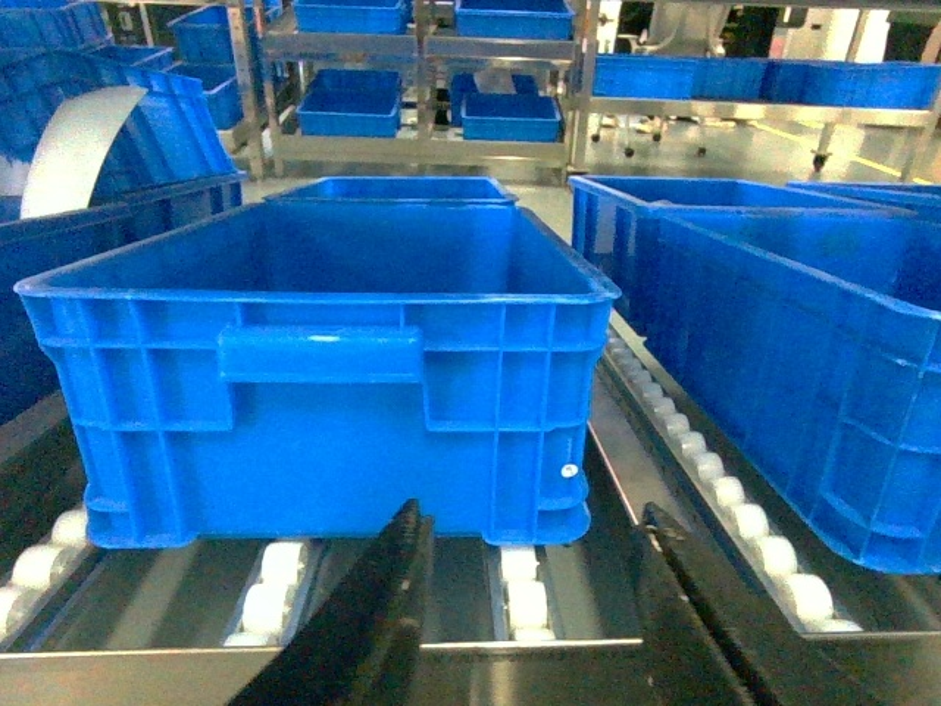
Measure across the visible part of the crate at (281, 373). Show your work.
Actual size ≈ 29.1 cm
Edge pixels: (60, 375), (592, 371)
Apparent size = √((592 - 60)² + (375 - 371)²) = 532 px
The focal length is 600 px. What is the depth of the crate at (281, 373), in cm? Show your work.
Depth = focal length × actual size / apparent size = 600 × 29.1 / 532 = 32.8 cm
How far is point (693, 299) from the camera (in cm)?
58.7
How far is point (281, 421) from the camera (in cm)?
33.4
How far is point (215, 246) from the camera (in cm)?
54.6
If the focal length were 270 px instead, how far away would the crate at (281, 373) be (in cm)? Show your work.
Depth = focal length × actual size / apparent size = 270 × 29.1 / 532 = 14.8 cm
